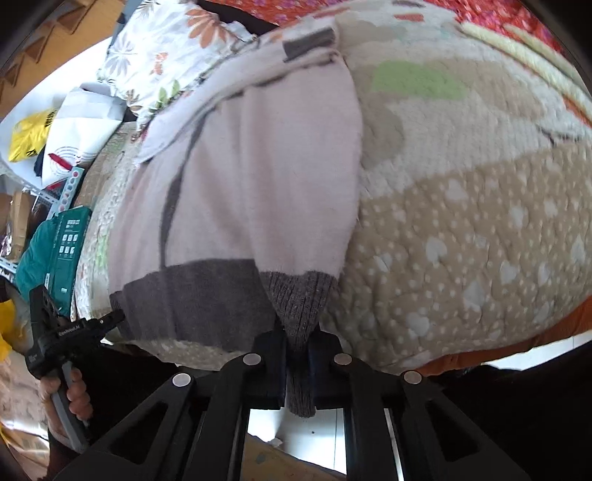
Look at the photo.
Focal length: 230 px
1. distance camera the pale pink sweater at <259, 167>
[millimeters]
154 mm or so.
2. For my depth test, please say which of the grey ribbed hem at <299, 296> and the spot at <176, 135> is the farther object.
It would be the spot at <176, 135>.
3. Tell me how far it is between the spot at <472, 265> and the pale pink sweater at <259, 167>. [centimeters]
My estimate is 14.9 cm.
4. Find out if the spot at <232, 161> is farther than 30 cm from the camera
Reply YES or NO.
NO
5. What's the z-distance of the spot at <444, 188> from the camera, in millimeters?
That's 103 mm.
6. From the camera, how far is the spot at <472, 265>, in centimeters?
Somewhere near 8.9 cm.
